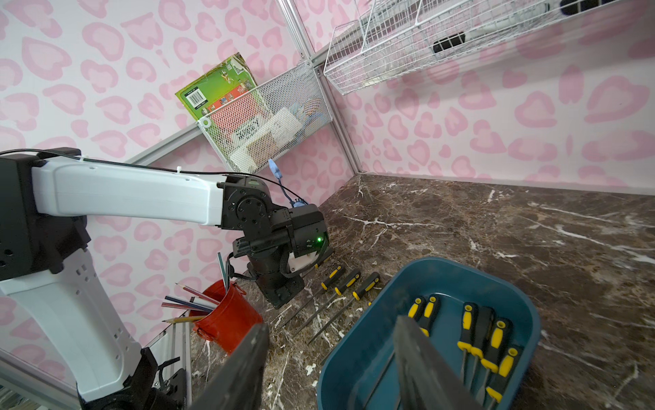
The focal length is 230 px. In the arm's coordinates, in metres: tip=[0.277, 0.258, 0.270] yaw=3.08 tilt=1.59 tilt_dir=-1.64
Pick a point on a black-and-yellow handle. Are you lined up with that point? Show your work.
Black-and-yellow handle: pixel (501, 333)
Spot straight below the gripper: below the picture
Error right in the picture ≈ 0.115 m
Error up in the picture ≈ 0.124 m
Picture right, in the arm's axes = (cos(yaw), sin(yaw)) = (cos(3.08), sin(3.08)) = (-0.998, 0.062)
Picture up, in the arm's axes = (-sin(yaw), cos(yaw)) = (-0.062, -0.998)
Move = error right × picture right + error up × picture up = 0.115 × (-0.998, 0.062) + 0.124 × (-0.062, -0.998) = (-0.122, -0.117) m
Target = tip + move = (0.277, 0.258) + (-0.122, -0.117) = (0.155, 0.141) m
Length of the move = √((-0.122)² + (-0.117)²) = 0.169 m
Lined up (within 0.02 m)? 0.169 ≥ 0.02, so no
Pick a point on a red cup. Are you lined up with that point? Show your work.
Red cup: pixel (223, 328)
Spot straight below the gripper: below the picture
Error right in the picture ≈ -0.310 m
Error up in the picture ≈ 0.234 m
Picture right, in the arm's axes = (cos(yaw), sin(yaw)) = (cos(3.08), sin(3.08)) = (-0.998, 0.062)
Picture up, in the arm's axes = (-sin(yaw), cos(yaw)) = (-0.062, -0.998)
Move = error right × picture right + error up × picture up = -0.310 × (-0.998, 0.062) + 0.234 × (-0.062, -0.998) = (0.295, -0.253) m
Target = tip + move = (0.277, 0.258) + (0.295, -0.253) = (0.572, 0.005) m
Length of the move = √(0.295² + (-0.253)²) = 0.389 m
Lined up (within 0.02 m)? 0.389 ≥ 0.02, so no
